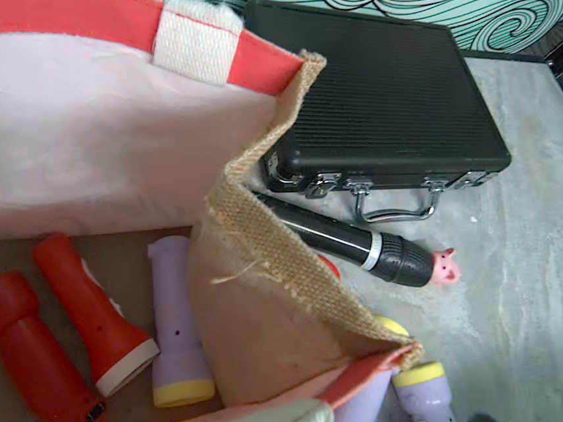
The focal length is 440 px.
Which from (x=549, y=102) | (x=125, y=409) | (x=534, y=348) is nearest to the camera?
(x=125, y=409)

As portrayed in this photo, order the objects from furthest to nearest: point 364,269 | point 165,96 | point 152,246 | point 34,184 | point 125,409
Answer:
1. point 364,269
2. point 152,246
3. point 125,409
4. point 34,184
5. point 165,96

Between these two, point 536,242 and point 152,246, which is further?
point 536,242

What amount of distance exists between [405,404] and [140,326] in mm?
239

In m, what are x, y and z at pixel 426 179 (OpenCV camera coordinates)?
(0.161, -0.035, 0.505)

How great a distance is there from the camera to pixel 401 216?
50.3 cm

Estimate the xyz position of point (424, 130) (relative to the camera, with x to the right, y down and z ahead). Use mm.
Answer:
(155, -84, 488)

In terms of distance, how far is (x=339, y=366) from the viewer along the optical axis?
189 mm

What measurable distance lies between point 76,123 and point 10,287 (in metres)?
0.132

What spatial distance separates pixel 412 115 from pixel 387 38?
10.6 centimetres

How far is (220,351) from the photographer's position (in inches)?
11.59

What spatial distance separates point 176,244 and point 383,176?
0.229 meters

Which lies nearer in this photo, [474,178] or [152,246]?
[152,246]

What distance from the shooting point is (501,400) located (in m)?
0.467

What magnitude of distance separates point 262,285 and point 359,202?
296mm

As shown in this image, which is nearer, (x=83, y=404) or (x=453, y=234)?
(x=83, y=404)

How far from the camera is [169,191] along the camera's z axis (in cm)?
33.2

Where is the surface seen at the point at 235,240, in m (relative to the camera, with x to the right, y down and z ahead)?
(-0.022, 0.012, 0.201)

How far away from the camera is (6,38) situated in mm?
188

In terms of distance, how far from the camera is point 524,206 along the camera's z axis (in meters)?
0.601

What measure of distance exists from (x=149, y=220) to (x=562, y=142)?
0.641 metres

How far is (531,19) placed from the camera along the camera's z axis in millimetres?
718

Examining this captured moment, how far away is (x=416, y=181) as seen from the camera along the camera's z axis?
19.90 inches
